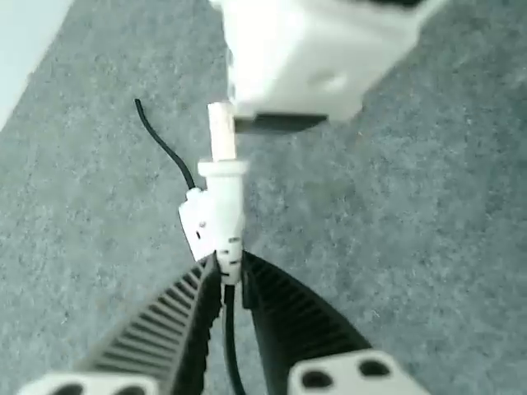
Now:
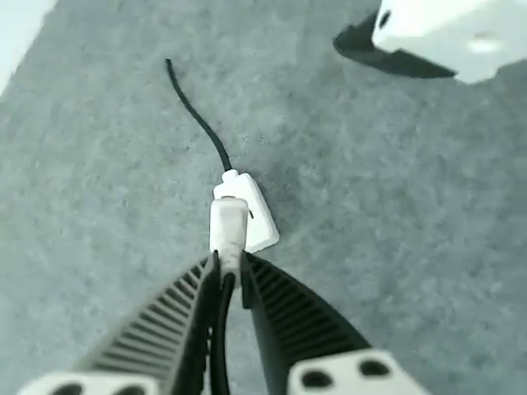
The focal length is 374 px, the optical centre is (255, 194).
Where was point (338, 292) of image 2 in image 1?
hidden
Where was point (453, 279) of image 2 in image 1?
[405, 268]
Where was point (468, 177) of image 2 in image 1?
[407, 171]
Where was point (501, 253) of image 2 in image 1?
[446, 238]
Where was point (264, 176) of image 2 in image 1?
hidden
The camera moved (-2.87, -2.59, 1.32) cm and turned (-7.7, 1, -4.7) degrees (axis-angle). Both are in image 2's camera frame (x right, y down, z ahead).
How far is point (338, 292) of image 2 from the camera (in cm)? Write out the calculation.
In image 1: hidden, so can't triangulate
Depth ≈ 21.7 cm
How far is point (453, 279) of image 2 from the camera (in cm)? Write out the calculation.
In image 1: (405, 268)
Lens distortion: small
Without the rotation = (405, 268) rotated by (7.7, -1, 4.7) degrees = (390, 228)
Shift in x = 390 - 453 = -63 px
Pixels from centre = 390 - 255 = 135 px
Depth = (focal length · move right - pixels from centre · move ahead) / shift = (374 · (-2.87) - 135 · 1.32) / (-63) = (-1073.38 - 178.2) / (-63) = -1251.58 / (-63) = 19.9 cm
